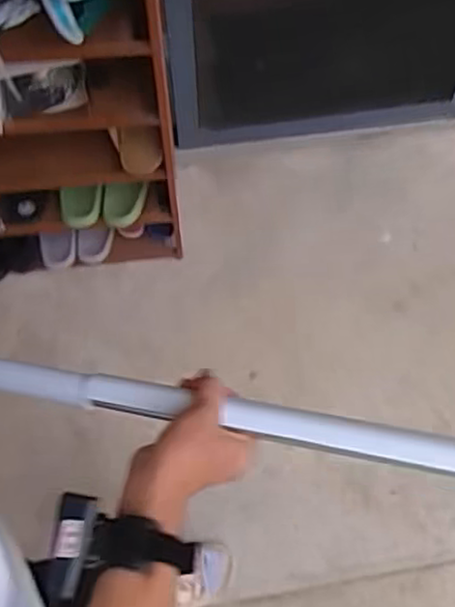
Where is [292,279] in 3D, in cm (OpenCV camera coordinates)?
(17.6, -6.8, 180.0)

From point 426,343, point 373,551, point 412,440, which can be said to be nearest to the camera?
point 412,440

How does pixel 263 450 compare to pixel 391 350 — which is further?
pixel 391 350

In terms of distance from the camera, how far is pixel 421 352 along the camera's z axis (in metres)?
1.714

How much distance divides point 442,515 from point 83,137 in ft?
3.681

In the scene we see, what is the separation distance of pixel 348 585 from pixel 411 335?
1.935 ft

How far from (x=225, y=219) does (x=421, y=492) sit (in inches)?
33.00

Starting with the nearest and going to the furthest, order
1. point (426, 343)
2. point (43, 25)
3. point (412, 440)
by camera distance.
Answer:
point (412, 440) → point (43, 25) → point (426, 343)

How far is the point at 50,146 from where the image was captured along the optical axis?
1.332 m

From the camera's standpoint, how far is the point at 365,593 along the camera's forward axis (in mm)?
1516

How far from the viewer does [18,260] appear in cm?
165.0

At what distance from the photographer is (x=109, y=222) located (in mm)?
1493

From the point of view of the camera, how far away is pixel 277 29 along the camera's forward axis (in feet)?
6.084

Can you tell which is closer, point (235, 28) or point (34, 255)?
point (34, 255)

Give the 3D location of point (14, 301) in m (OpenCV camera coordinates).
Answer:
(-0.577, -0.014, 1.854)

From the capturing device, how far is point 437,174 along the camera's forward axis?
190.3 cm

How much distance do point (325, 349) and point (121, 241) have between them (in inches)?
23.50

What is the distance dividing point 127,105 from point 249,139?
0.720 meters

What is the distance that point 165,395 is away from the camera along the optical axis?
2.137 ft

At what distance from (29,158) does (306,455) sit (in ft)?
2.916

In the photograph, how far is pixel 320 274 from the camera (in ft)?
5.908

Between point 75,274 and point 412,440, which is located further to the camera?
point 75,274

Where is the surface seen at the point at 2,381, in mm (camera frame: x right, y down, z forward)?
(-223, 73, 694)
